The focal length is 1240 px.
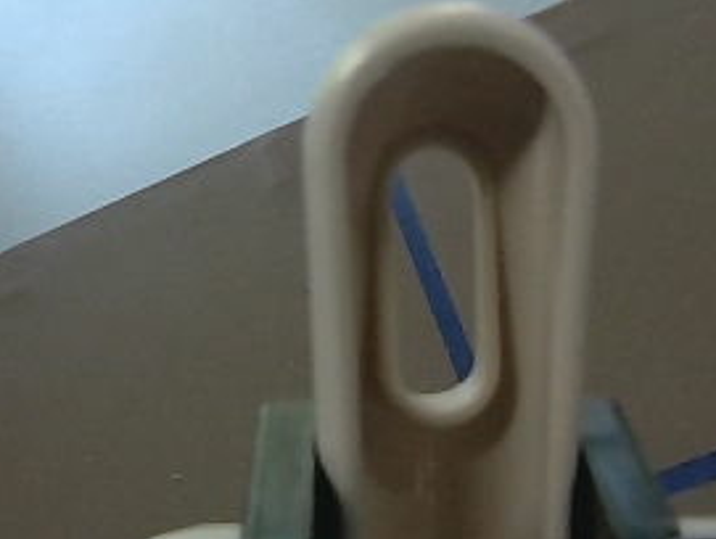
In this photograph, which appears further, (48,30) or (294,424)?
(48,30)

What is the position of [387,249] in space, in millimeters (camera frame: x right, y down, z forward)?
(3, -2, 141)

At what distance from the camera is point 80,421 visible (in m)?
0.564

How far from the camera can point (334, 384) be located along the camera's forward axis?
0.447 ft

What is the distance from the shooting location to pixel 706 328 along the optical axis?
19.13 inches

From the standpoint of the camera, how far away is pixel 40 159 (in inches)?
71.28

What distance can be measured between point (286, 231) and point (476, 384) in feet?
1.409

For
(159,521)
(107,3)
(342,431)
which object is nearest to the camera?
(342,431)

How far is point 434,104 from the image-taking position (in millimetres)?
135

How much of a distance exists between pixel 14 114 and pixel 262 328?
1.430 metres

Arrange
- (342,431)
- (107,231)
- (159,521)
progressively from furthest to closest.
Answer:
(107,231) > (159,521) > (342,431)

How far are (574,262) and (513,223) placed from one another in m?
0.011

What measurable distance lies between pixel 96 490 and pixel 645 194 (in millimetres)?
268

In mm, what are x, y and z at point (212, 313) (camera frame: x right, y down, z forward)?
(-66, 20, 568)

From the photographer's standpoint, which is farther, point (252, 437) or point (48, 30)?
point (48, 30)

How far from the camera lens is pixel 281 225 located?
57.9cm

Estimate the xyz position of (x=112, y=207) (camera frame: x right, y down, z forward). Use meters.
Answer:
(-0.124, -0.031, 0.622)

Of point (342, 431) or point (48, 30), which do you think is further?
point (48, 30)

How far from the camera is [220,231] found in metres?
0.590

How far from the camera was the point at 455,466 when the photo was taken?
5.99 inches

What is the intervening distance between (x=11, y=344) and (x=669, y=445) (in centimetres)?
31.3

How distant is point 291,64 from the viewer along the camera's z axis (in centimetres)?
172.9

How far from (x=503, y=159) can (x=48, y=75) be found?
1846mm
